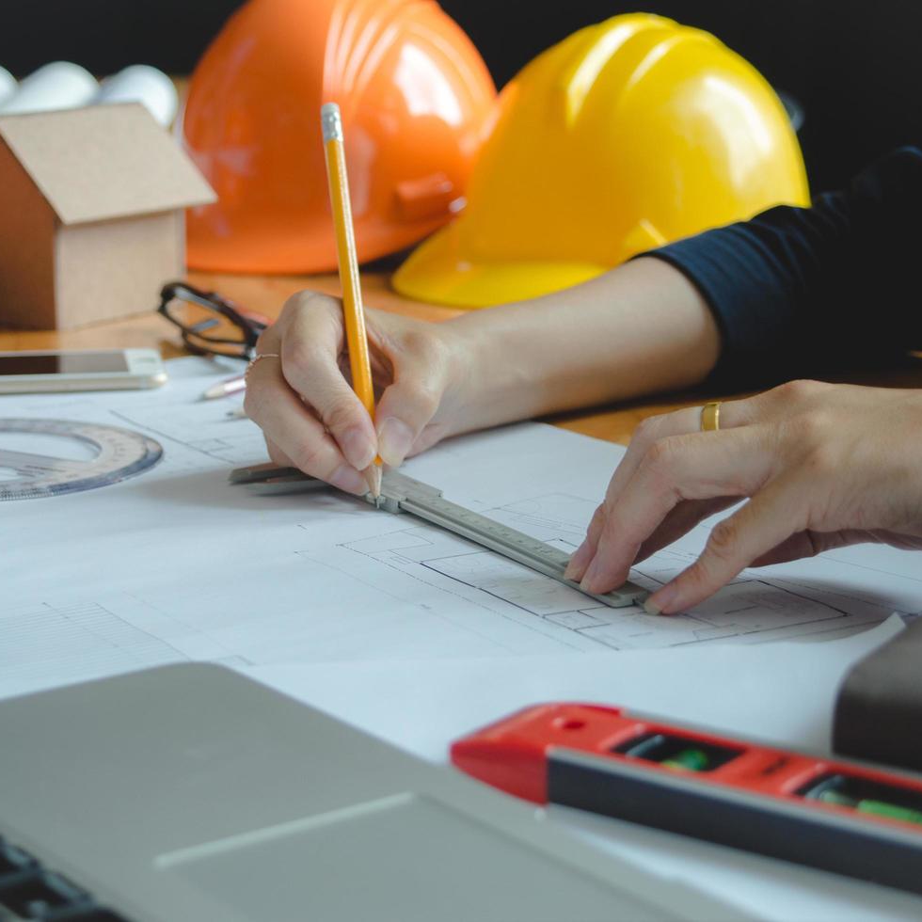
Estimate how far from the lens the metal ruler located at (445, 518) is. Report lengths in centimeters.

Depth: 89.9 centimeters.

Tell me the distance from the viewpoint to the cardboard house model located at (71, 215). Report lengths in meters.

Close to 1.184 meters.

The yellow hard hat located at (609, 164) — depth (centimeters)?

Close to 122.5 centimeters.

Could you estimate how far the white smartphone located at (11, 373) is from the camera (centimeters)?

I'd estimate 108.9 centimeters.

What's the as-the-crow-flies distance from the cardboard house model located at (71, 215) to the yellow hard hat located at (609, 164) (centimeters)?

That's roughly 28.1 centimeters.

